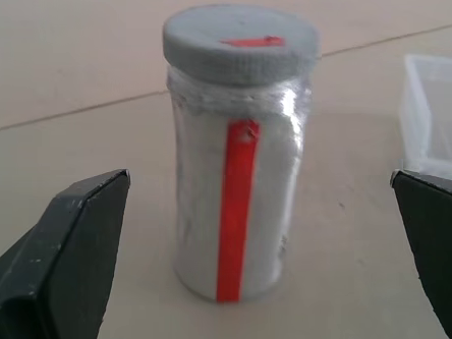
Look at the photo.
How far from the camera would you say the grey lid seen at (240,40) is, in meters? Roughly 0.127 meters from the viewpoint.
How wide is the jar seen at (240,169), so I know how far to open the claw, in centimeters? It measures about 4.8 centimeters.
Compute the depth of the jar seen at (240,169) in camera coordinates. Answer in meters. Around 0.144 meters.
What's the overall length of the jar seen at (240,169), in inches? Around 4.8 inches long.
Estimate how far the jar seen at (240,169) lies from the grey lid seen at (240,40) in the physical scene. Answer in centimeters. ~4.5 centimeters
